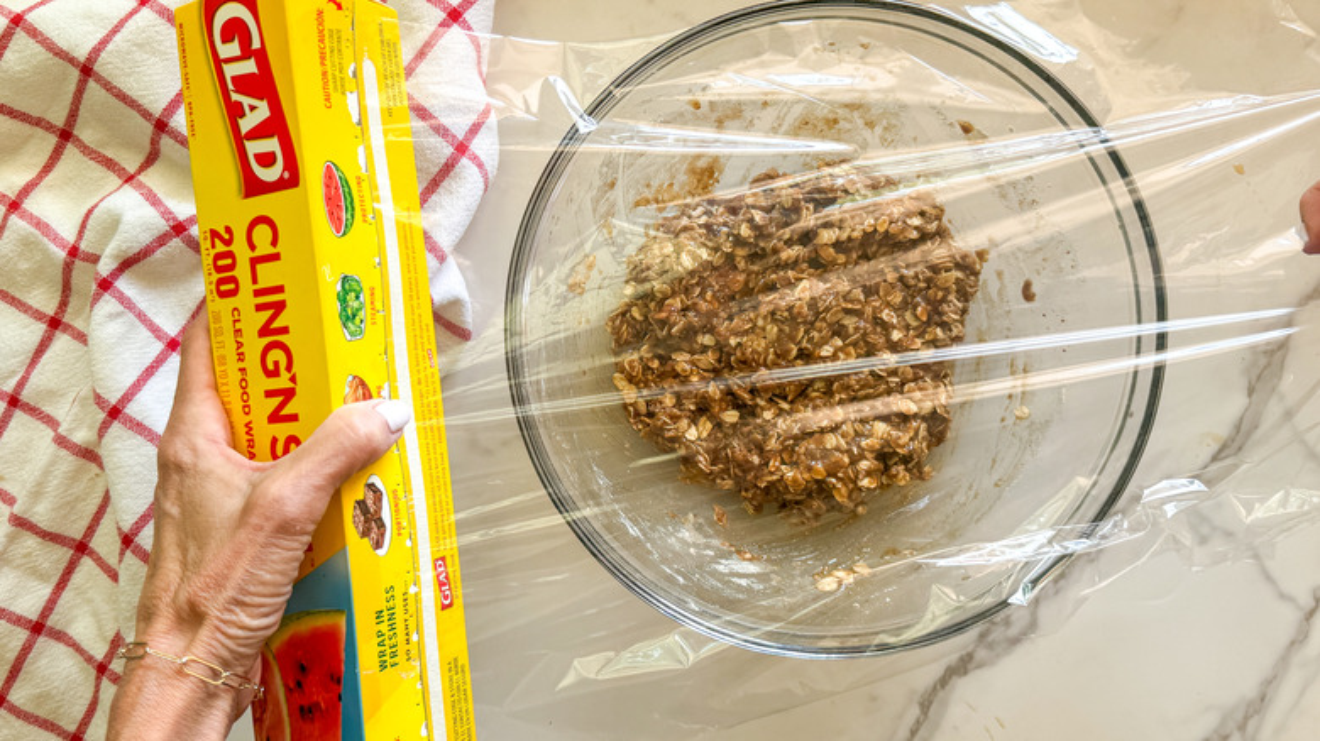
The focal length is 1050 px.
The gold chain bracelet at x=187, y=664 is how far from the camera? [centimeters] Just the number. 38.9
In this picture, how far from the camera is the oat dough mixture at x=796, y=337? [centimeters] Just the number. 42.9
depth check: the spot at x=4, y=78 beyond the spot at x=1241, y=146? yes
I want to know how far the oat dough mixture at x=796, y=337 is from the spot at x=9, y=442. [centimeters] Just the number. 37.2
